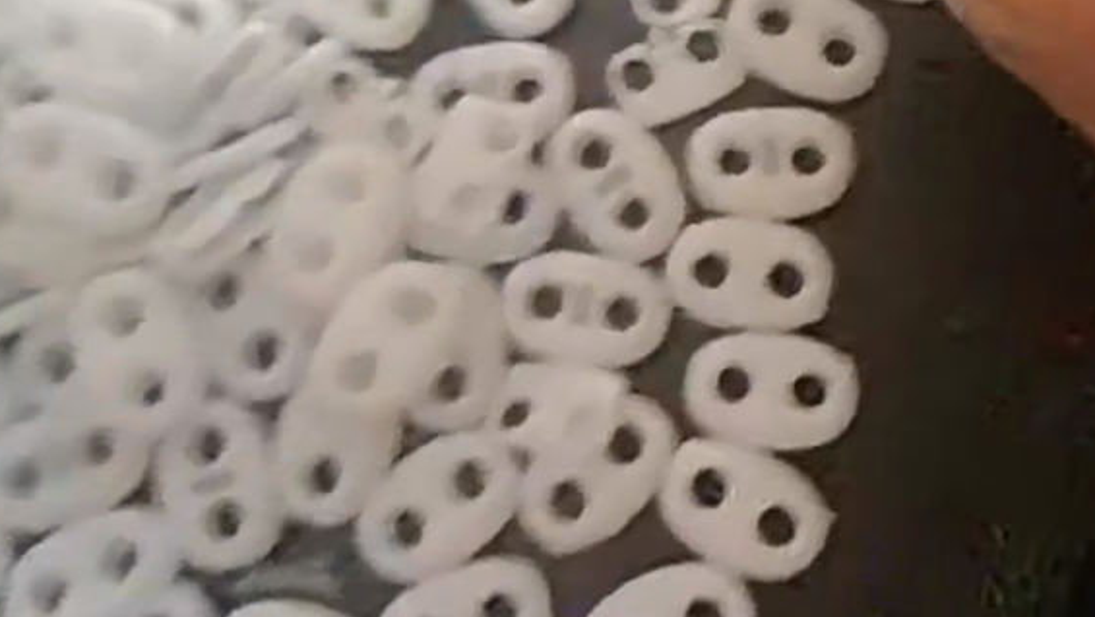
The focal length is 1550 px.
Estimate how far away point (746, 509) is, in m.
0.201
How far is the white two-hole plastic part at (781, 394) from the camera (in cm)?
20.6
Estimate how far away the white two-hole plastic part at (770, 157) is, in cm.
21.4
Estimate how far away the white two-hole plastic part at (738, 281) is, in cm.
21.0
